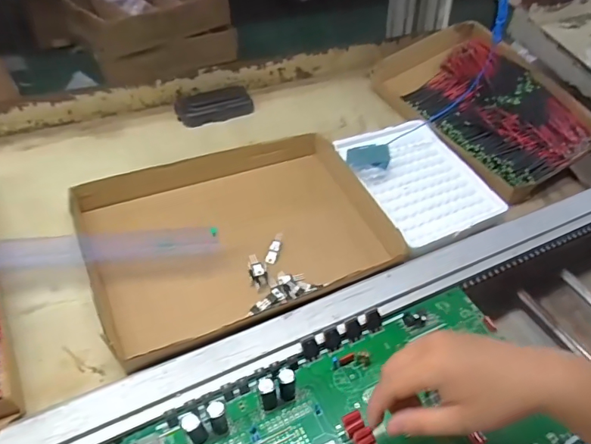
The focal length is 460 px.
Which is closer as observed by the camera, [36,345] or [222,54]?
[36,345]

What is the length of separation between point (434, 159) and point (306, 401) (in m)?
0.39

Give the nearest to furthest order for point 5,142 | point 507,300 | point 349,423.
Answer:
point 349,423 < point 507,300 < point 5,142

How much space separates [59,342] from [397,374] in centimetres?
32.9

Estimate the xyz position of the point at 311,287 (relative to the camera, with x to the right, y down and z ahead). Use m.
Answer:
(0.020, 0.071, 0.495)

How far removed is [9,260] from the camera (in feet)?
1.68

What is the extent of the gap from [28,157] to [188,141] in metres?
0.19

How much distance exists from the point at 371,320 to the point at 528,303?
0.819 feet

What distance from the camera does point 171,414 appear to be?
1.277ft

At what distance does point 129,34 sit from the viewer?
7.723ft

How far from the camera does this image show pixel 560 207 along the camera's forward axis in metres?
0.59

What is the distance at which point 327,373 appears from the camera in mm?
423

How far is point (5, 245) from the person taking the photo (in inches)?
20.48

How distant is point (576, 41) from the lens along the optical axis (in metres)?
0.88

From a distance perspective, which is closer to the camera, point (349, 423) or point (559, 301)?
point (349, 423)

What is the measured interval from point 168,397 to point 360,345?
0.18 meters

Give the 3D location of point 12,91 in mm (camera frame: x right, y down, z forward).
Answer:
(-687, -319, 1271)

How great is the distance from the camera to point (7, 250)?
0.52m

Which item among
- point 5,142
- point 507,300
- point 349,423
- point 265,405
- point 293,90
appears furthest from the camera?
point 293,90

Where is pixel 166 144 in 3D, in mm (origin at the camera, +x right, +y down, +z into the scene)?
(-169, -103, 661)

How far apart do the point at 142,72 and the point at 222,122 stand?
200.8 centimetres

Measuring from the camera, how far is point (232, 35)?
2647 millimetres
